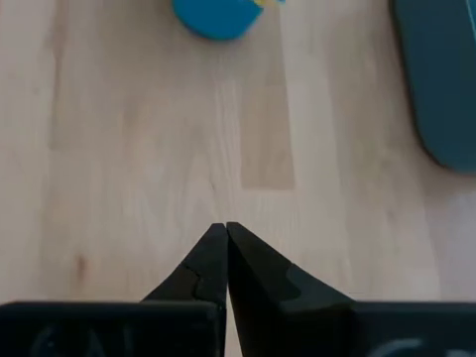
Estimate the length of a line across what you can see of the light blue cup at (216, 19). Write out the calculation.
True size ≈ 6.2 cm
Opposite edges: (180, 19), (255, 19)
Apparent size = 255 - 180 = 75 px
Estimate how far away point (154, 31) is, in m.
0.26
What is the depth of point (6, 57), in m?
0.22
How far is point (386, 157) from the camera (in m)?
0.30
